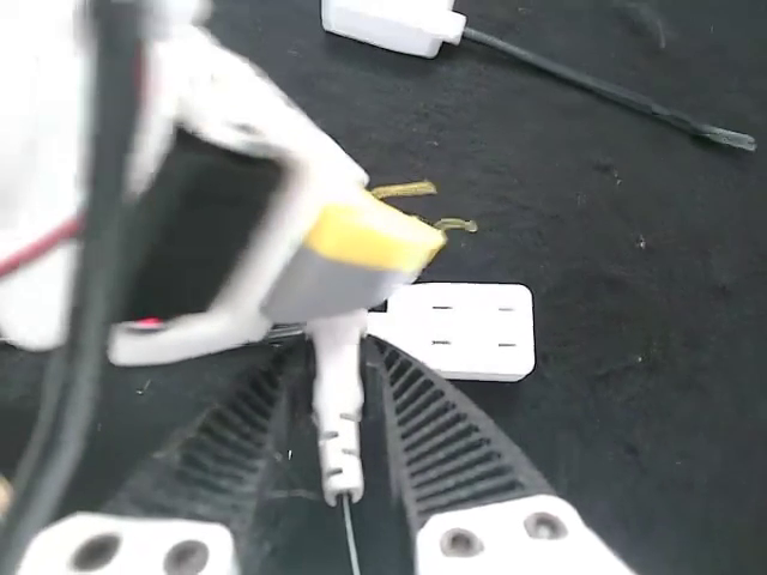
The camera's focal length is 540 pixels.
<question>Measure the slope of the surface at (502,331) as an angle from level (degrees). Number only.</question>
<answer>4</answer>
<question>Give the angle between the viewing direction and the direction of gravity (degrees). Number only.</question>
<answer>18</answer>
